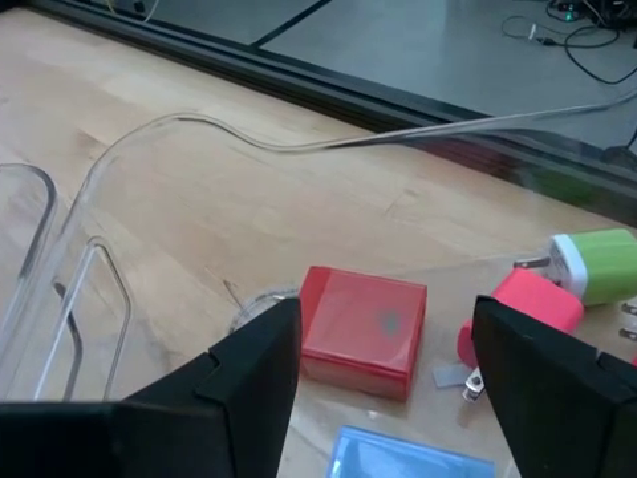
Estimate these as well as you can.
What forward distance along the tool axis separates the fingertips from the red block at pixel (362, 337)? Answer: 5.6 centimeters
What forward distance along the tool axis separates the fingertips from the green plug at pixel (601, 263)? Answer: 6.7 centimeters
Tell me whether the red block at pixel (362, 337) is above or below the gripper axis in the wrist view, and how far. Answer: down by 4.3 centimeters
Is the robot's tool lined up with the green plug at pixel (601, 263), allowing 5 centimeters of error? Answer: no
